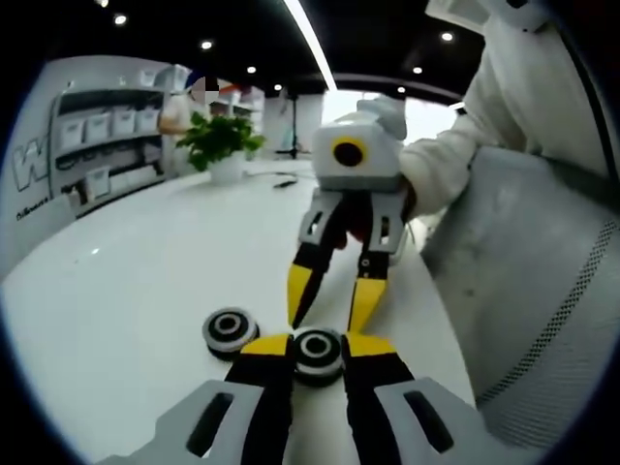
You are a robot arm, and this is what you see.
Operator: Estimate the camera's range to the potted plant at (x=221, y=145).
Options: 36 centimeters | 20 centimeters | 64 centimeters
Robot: 64 centimeters
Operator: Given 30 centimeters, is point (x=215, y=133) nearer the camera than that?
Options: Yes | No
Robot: No
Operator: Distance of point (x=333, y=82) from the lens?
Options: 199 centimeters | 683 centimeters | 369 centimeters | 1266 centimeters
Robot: 369 centimeters
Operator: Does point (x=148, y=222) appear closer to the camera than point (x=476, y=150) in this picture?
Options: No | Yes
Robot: No
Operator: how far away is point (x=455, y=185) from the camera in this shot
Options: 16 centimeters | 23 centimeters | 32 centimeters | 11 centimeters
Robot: 23 centimeters
